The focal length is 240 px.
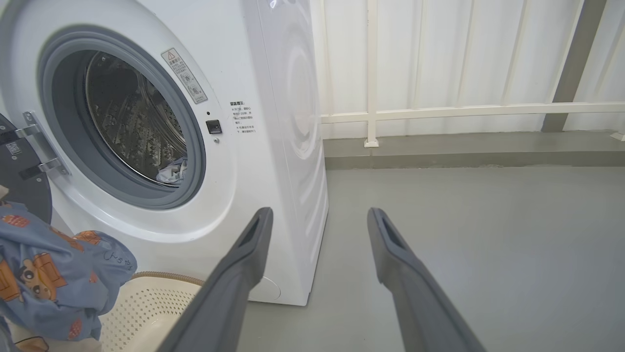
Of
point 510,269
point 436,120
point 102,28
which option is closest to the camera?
point 102,28

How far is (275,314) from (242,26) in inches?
23.64

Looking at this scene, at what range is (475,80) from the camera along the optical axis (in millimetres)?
1045

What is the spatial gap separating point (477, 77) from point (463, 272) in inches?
34.62

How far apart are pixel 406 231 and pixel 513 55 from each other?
35.20 inches

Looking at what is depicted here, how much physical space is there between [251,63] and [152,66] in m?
0.169

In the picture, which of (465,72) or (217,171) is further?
(465,72)

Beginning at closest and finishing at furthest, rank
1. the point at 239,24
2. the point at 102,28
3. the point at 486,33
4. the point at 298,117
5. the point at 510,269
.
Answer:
the point at 239,24 < the point at 102,28 < the point at 298,117 < the point at 510,269 < the point at 486,33

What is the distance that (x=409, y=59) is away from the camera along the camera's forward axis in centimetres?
104.7

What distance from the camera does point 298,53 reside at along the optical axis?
0.479m

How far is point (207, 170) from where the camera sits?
0.436 meters

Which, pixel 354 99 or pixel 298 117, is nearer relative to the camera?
pixel 298 117

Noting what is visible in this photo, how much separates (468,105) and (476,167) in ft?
0.996

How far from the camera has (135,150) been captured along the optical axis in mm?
611

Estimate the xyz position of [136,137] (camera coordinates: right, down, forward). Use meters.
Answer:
(-0.473, -0.103, 0.630)

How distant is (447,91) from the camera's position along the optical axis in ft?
3.550

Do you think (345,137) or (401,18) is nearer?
(401,18)

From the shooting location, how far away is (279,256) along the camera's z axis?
1.610ft

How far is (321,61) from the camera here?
108.2 centimetres

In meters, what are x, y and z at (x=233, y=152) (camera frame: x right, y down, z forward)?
(-0.130, -0.038, 0.392)

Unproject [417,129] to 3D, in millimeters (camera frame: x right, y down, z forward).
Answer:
(559, -243, 1260)

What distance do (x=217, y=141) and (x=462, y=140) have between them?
3.879 feet

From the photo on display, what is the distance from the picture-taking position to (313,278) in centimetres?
66.1
